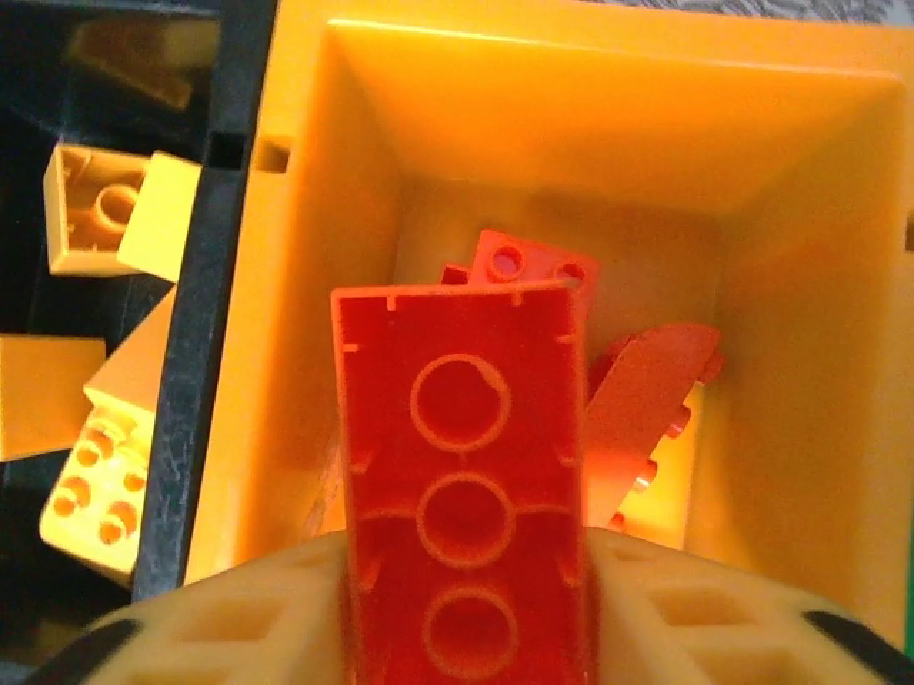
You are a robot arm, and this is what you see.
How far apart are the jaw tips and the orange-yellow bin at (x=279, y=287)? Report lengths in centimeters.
5.7 centimeters
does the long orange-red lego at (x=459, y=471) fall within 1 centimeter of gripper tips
no
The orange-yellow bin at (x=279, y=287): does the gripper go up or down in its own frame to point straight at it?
up
